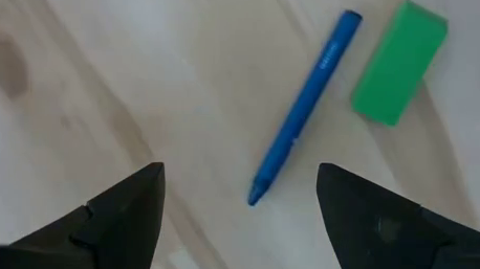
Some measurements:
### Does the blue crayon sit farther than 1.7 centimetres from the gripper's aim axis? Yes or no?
yes

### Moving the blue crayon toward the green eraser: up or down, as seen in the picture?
up

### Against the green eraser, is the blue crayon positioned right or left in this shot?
left

